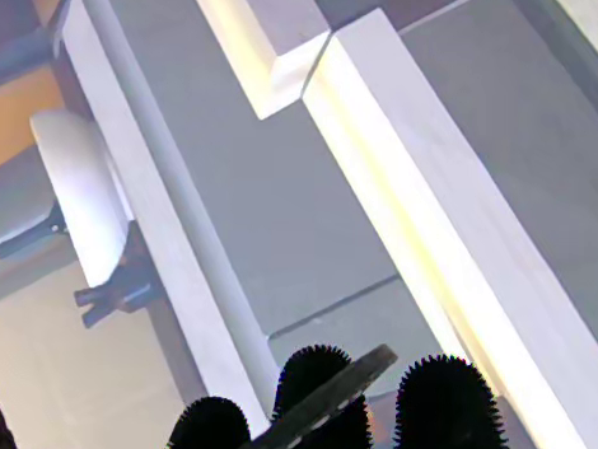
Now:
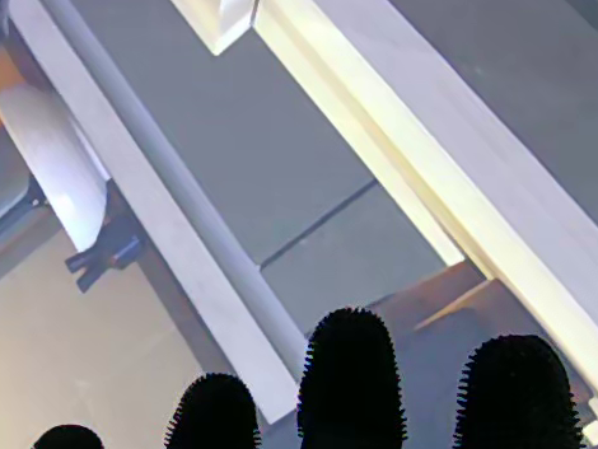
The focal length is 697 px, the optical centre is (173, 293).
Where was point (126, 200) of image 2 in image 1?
[146, 244]
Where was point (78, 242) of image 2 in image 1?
[90, 276]
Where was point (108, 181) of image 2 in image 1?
[132, 221]
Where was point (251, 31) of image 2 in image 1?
[299, 102]
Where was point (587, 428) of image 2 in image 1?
out of view
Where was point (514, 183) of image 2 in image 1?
[535, 304]
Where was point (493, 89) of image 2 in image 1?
[528, 207]
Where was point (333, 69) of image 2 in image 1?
[375, 156]
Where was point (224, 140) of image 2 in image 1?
[254, 204]
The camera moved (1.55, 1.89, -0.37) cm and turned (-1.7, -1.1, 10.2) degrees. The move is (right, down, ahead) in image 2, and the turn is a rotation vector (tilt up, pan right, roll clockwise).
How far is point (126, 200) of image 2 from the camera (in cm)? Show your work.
In image 1: (146, 244)
Lens distortion: small
Without the rotation = (146, 244) rotated by (1.7, 1.1, -10.2) degrees = (149, 228)
Shift in y = 228 − 200 = 28 px
Pixels from centre = 228 − 293 = -65 px
Depth = (focal length × move down − pixels from centre × move ahead) / shift = (697 × 1.89 − (-65) × (-0.37)) / 28 = (1317.33 − 24.05) / 28 = 1293.28 / 28 = 46.2 cm
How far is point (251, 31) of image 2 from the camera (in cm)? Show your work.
In image 1: (299, 102)
Lens distortion: small
Without the rotation = (299, 102) rotated by (1.7, 1.1, -10.2) degrees = (276, 58)
Shift in y = 58 − 31 = 27 px
Pixels from centre = 58 − 293 = -235 px
Depth = (focal length × move down − pixels from centre × move ahead) / shift = (697 × 1.89 − (-235) × (-0.37)) / 27 = (1317.33 − 86.95) / 27 = 1230.38 / 27 = 45.6 cm
